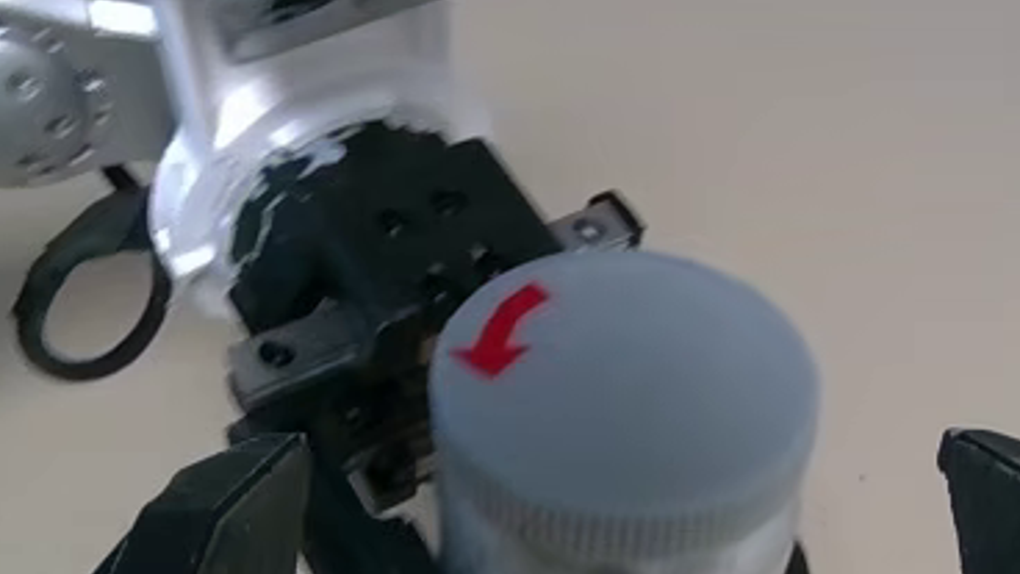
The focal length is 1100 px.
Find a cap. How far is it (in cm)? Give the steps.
Position in the image: (625, 395)
Opposite edges: (433, 406), (816, 406)
Span in pixels = 816 - 433 = 383 px
True span: about 5.0 cm
Depth = focal length * true span / span in pixels = 1100 * 5.0 / 383 = 14.4 cm
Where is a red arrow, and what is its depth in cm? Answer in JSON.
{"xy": [494, 353], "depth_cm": 15.0}
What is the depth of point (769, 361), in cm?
14.7
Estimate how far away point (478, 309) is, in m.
0.15
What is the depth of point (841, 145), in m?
0.53
